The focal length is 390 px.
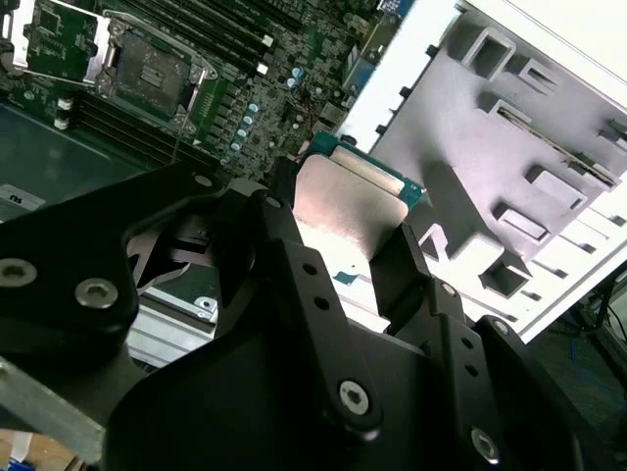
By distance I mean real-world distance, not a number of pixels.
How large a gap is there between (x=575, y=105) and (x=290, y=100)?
0.833 ft

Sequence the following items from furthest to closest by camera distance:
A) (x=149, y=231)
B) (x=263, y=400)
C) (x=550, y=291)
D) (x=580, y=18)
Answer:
(x=550, y=291) > (x=580, y=18) > (x=149, y=231) > (x=263, y=400)

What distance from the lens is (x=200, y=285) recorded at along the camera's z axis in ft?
0.978

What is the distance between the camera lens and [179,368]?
64 mm

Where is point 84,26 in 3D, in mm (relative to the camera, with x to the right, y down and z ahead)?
(-193, -175, 325)

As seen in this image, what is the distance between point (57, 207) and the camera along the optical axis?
0.077m

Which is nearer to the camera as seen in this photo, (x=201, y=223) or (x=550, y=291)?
(x=201, y=223)

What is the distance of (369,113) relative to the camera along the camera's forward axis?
0.199 metres

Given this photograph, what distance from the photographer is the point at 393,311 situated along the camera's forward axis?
0.135 m

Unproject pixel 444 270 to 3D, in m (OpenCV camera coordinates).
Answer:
(0.152, 0.044, 0.447)

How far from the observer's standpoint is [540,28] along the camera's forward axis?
0.318 meters

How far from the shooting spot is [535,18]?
31.4cm

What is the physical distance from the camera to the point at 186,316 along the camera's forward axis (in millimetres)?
279

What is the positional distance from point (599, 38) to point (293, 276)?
37.8 centimetres

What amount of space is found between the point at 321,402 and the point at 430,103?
1.117 feet

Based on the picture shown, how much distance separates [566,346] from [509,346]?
1.783 metres

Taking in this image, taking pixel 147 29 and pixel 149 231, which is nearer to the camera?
pixel 149 231

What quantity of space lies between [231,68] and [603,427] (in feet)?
7.705

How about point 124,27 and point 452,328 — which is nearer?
point 452,328

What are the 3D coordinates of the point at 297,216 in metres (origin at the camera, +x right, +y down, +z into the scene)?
(-0.006, -0.006, 0.148)

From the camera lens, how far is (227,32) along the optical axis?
319 millimetres

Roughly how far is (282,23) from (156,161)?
178mm

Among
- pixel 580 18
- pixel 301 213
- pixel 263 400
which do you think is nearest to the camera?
pixel 263 400
